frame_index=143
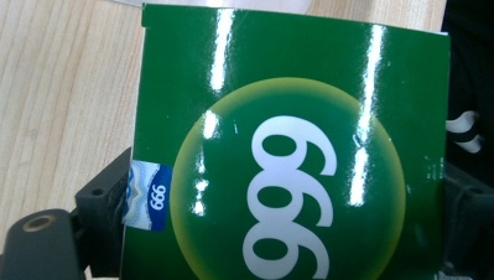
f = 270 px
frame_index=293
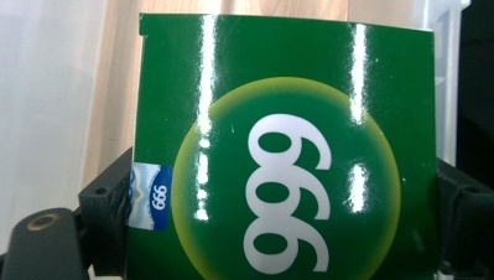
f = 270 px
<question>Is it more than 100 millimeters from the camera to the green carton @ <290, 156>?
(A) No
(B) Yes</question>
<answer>A</answer>
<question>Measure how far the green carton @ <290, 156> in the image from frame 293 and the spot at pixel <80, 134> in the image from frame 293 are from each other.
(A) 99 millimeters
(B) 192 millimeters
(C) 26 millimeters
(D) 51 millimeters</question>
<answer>B</answer>
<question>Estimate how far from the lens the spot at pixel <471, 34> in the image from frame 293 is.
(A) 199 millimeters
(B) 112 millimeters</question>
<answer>A</answer>
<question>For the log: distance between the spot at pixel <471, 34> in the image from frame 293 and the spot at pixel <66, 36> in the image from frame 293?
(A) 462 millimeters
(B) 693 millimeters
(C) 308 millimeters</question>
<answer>C</answer>
